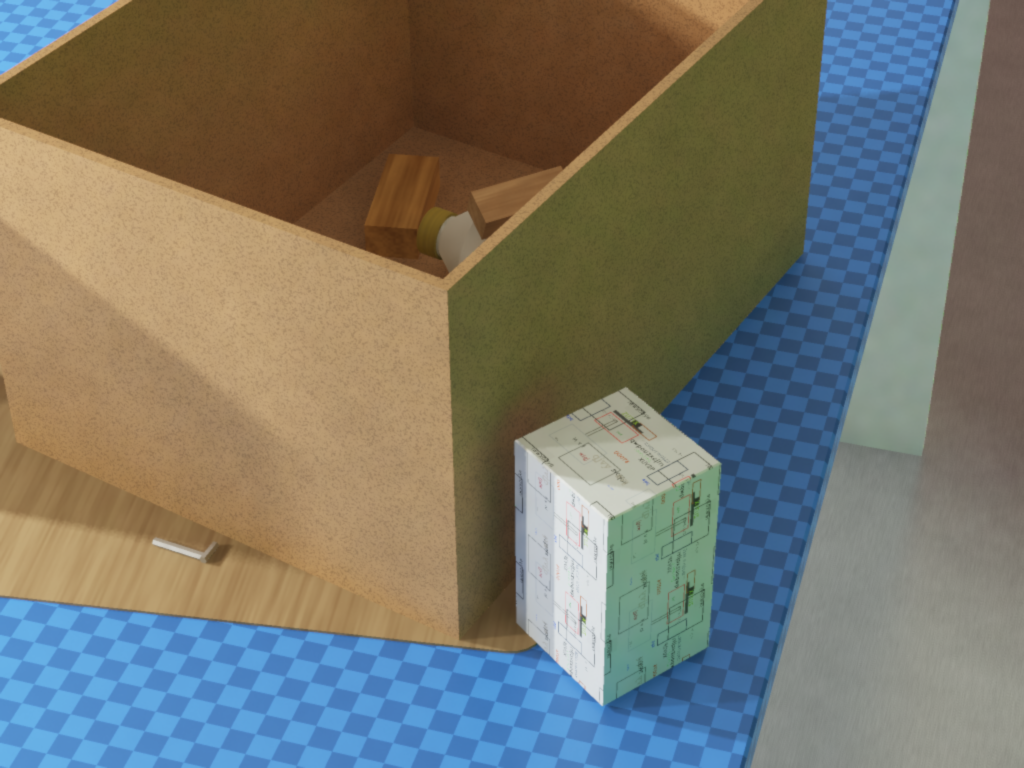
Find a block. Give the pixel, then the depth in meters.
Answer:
(401, 205), 1.335 meters

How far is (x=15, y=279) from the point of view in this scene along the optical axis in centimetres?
111.0

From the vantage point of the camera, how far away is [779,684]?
2030 mm

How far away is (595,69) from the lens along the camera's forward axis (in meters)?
1.337

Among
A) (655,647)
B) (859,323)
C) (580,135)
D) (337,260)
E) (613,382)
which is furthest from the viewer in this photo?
(580,135)

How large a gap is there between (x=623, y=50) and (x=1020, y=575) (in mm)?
1024

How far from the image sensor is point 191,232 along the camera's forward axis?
100.9 centimetres

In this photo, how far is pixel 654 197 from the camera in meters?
1.100

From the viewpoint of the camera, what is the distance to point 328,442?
1.041m

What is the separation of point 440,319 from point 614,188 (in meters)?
0.151

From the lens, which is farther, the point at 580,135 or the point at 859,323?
the point at 580,135

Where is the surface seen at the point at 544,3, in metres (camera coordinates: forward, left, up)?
(1.330, -0.021, 0.240)

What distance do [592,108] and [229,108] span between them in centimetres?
24.2

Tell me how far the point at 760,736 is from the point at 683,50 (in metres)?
0.880

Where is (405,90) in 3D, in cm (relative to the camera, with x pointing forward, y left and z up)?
(142.7, 7.2, 19.9)

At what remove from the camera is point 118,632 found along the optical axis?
3.545 ft

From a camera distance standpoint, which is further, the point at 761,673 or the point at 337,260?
the point at 761,673

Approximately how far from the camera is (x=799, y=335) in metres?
1.271

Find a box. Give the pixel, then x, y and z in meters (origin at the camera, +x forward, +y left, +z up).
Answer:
(615,543), at (0.970, -0.048, -0.073)
